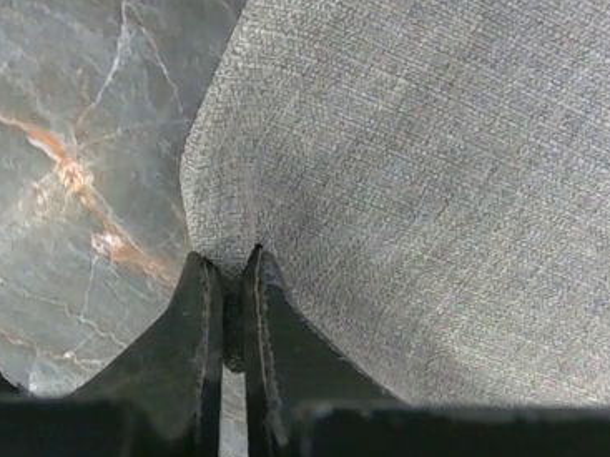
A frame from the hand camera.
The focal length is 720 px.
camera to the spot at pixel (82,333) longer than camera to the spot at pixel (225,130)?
Yes
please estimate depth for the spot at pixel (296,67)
Around 133 mm.
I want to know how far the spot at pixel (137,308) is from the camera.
159 mm from the camera.
